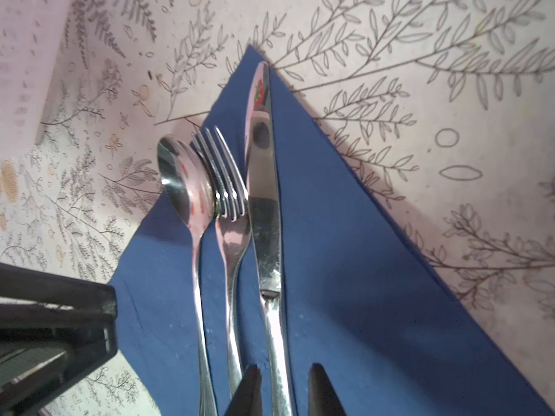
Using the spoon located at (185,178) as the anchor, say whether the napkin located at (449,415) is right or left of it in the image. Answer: Right.
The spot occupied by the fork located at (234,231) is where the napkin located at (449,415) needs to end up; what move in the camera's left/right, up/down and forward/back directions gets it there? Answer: Left 8.1 centimetres, then up 5.8 centimetres, then forward 3.8 centimetres.
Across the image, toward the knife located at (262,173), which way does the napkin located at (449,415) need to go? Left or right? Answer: Left.
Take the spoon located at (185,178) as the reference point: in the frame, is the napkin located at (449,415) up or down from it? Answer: Down.
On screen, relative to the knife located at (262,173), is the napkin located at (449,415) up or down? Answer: Down.
